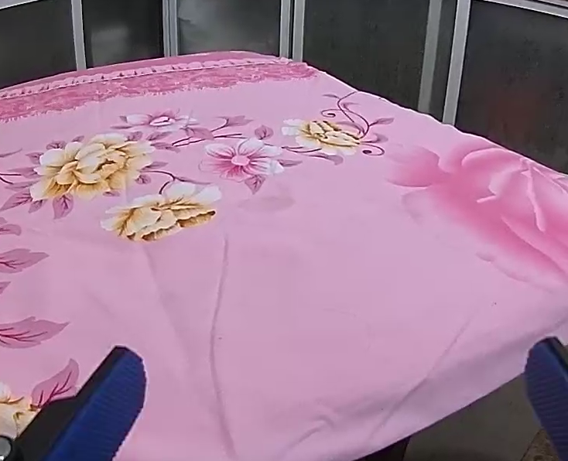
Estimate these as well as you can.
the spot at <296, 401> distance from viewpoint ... 21.4 cm
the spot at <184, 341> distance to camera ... 24.1 cm
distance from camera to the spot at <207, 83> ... 70.6 cm
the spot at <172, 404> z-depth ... 20.7 cm
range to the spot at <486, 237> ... 32.9 cm
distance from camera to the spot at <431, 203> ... 38.0 cm
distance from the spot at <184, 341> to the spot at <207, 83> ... 54.9 cm
